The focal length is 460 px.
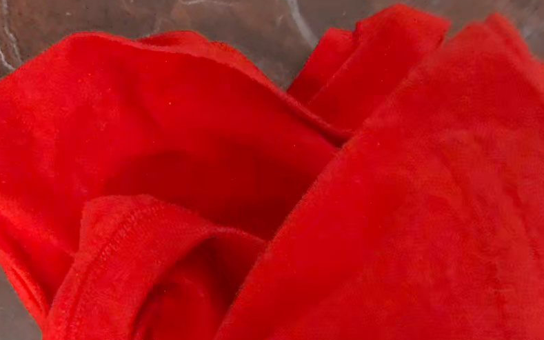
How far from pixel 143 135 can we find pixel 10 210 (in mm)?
55

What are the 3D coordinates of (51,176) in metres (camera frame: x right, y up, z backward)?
(-0.083, -0.002, -0.163)

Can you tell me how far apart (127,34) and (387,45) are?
0.320 feet

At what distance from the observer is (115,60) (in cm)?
16.0

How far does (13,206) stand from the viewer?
0.16 meters

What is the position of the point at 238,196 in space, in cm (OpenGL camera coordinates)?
(-1.4, -0.9, -17.4)

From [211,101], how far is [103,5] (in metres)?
0.06

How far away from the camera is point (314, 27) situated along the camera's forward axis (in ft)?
0.64

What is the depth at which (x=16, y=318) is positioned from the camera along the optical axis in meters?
0.16

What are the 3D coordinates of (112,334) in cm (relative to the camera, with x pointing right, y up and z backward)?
(-4.7, -4.5, -12.7)

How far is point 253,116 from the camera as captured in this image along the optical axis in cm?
16.5

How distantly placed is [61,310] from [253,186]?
78 mm

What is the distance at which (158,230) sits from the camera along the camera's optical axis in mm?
139

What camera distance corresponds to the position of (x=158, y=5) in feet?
0.60

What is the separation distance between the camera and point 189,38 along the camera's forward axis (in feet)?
0.58

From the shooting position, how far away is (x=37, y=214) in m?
0.16
